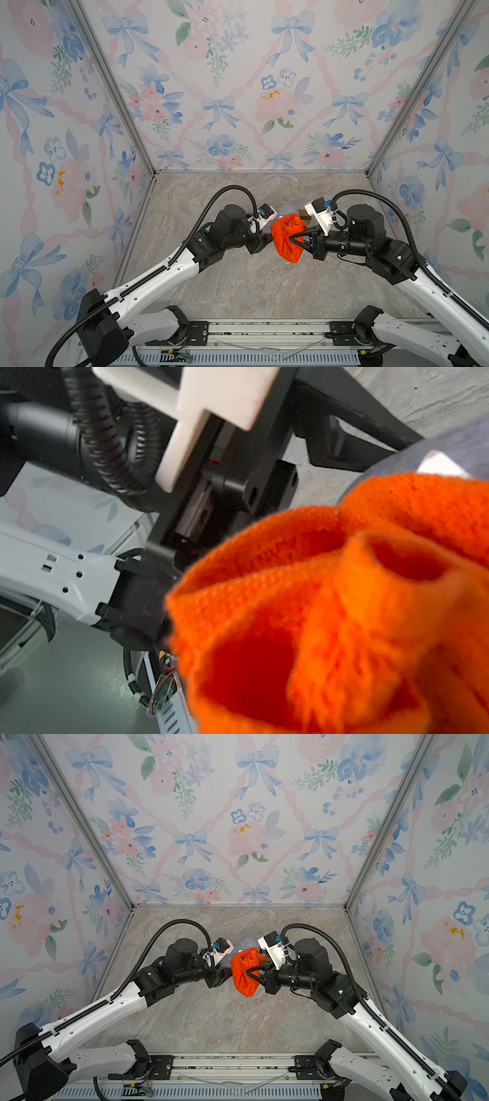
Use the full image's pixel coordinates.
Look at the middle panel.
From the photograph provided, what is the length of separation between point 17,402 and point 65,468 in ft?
0.113

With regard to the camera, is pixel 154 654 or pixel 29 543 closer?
pixel 29 543

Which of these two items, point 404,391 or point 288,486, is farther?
point 404,391

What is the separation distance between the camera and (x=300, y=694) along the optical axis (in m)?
0.068

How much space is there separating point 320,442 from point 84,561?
0.340m

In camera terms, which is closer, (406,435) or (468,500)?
(468,500)

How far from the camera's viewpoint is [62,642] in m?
0.771

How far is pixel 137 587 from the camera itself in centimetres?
48.7

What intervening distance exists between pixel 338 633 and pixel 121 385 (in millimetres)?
83

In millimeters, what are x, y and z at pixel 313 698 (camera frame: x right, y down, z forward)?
(11, 21, 66)

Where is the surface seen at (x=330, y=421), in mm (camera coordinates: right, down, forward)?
(42, -59, 192)

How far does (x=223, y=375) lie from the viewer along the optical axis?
0.090m

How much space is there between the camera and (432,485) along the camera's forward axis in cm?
8.4

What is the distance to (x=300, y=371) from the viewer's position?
0.535 ft

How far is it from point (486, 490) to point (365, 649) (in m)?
0.043

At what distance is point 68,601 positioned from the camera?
454mm

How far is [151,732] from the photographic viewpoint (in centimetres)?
55.5
